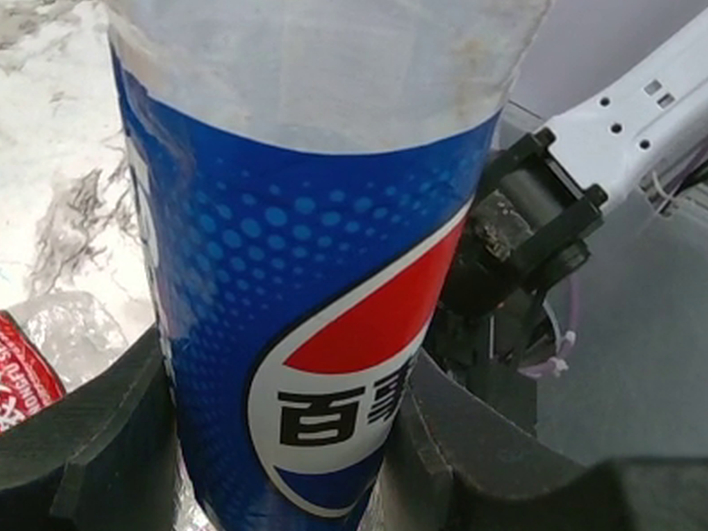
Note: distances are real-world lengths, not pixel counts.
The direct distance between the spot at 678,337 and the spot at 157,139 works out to 0.671 m.
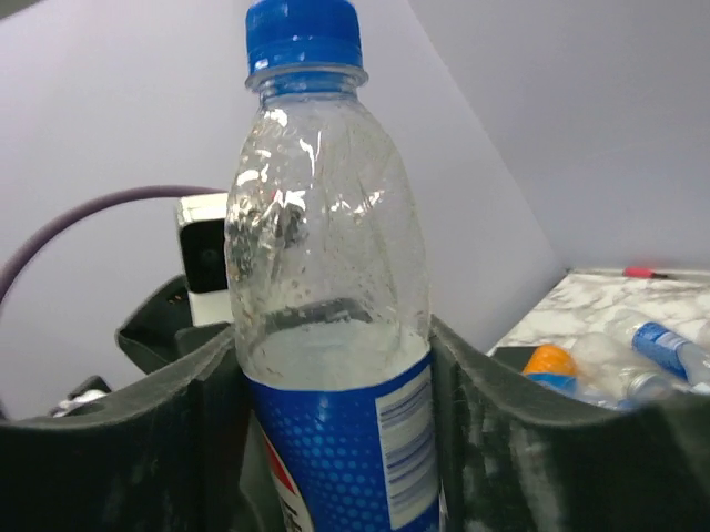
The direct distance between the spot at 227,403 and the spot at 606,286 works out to 0.888 m.
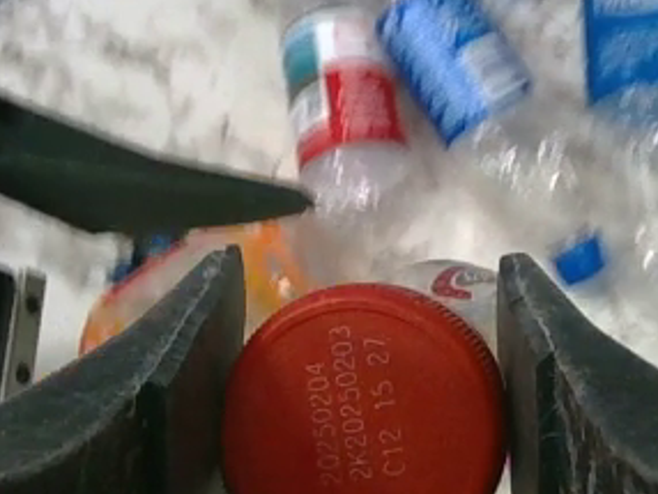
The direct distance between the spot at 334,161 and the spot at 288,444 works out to 0.359 m.
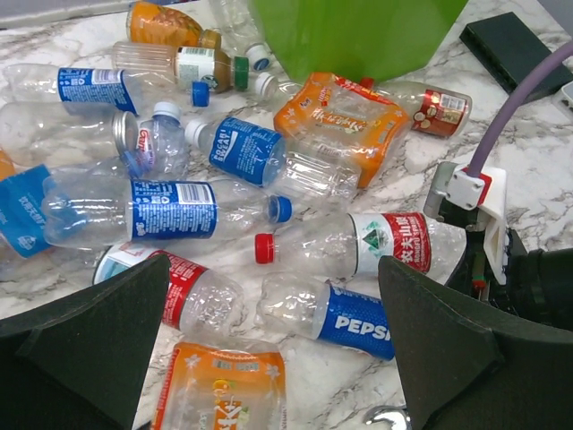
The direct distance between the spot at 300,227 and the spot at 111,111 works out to 0.246 m.
